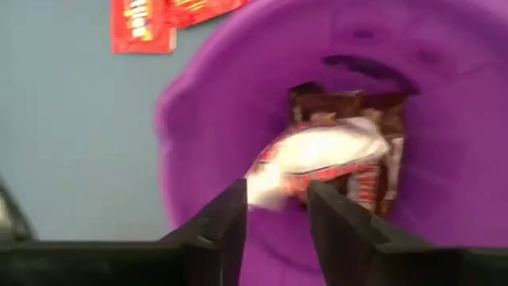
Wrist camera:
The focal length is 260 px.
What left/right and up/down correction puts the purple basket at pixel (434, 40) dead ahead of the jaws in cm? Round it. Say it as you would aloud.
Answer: Seven centimetres right / six centimetres up
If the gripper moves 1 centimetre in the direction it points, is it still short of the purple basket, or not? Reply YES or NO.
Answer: YES
